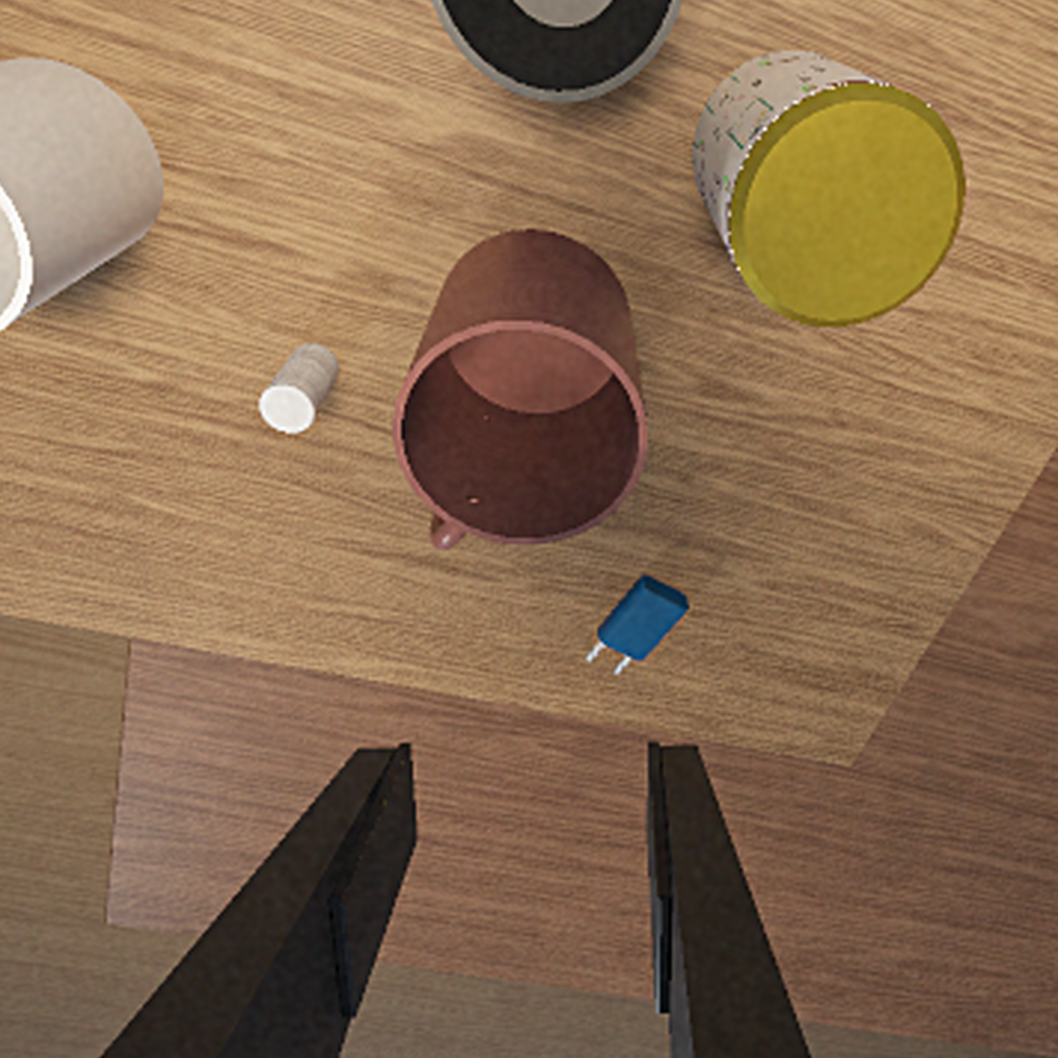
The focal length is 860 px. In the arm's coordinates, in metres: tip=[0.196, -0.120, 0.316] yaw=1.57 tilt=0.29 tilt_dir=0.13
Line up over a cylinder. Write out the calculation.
Cylinder: at (298, 387)
Spot straight below the gripper: (563, 227)
Gap right in the image ≈ -0.110 m
Gap up in the image ≈ -0.053 m
Image right, in the arm's axes = (cos(yaw), sin(yaw)) = (cos(1.57), sin(1.57)) = (0.001, 1.000)
Image up, in the arm's axes = (-sin(yaw), cos(yaw)) = (-1.000, 0.001)
Move = gap right × image right + gap up × image up = -0.110 × (0.001, 1.000) + (-0.053) × (-1.000, 0.001) = (0.053, -0.110) m
Target = tip + move = (0.196, -0.120) + (0.053, -0.110) = (0.249, -0.230) m
Distance to move = √(0.053² + (-0.110)²) = 0.122 m
Lined up to begin with (within 0.02 m)? 0.122 ≥ 0.02, so no
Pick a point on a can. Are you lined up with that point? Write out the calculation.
Can: at (827, 185)
Spot straight below the gripper: (563, 227)
Gap right in the image ≈ 0.083 m
Gap up in the image ≈ 0.041 m
Image right, in the arm's axes = (cos(yaw), sin(yaw)) = (cos(1.57), sin(1.57)) = (0.001, 1.000)
Image up, in the arm's axes = (-sin(yaw), cos(yaw)) = (-1.000, 0.001)
Move = gap right × image right + gap up × image up = 0.083 × (0.001, 1.000) + 0.041 × (-1.000, 0.001) = (-0.041, 0.083) m
Target = tip + move = (0.196, -0.120) + (-0.041, 0.083) = (0.155, -0.037) m
Distance to move = √((-0.041)² + 0.083²) = 0.093 m
Lined up (within 0.02 m)? 0.093 ≥ 0.02, so no
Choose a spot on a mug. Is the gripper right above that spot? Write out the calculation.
Mug: at (524, 396)
Spot straight below the gripper: (563, 227)
Gap right in the image ≈ -0.021 m
Gap up in the image ≈ -0.078 m
Image right, in the arm's axes = (cos(yaw), sin(yaw)) = (cos(1.57), sin(1.57)) = (0.001, 1.000)
Image up, in the arm's axes = (-sin(yaw), cos(yaw)) = (-1.000, 0.001)
Move = gap right × image right + gap up × image up = -0.021 × (0.001, 1.000) + (-0.078) × (-1.000, 0.001) = (0.078, -0.021) m
Target = tip + move = (0.196, -0.120) + (0.078, -0.021) = (0.274, -0.141) m
Distance to move = √(0.078² + (-0.021)²) = 0.081 m
Lined up (within 0.02 m)? 0.081 ≥ 0.02, so no
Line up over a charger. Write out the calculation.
Charger: at (640, 619)
Spot straight below the gripper: (563, 227)
Gap right in the image ≈ 0.035 m
Gap up in the image ≈ -0.206 m
Image right, in the arm's axes = (cos(yaw), sin(yaw)) = (cos(1.57), sin(1.57)) = (0.001, 1.000)
Image up, in the arm's axes = (-sin(yaw), cos(yaw)) = (-1.000, 0.001)
Move = gap right × image right + gap up × image up = 0.035 × (0.001, 1.000) + (-0.206) × (-1.000, 0.001) = (0.206, 0.035) m
Target = tip + move = (0.196, -0.120) + (0.206, 0.035) = (0.402, -0.085) m
Distance to move = √(0.206² + 0.035²) = 0.209 m
Lined up to begin with (within 0.02 m)? 0.209 ≥ 0.02, so no
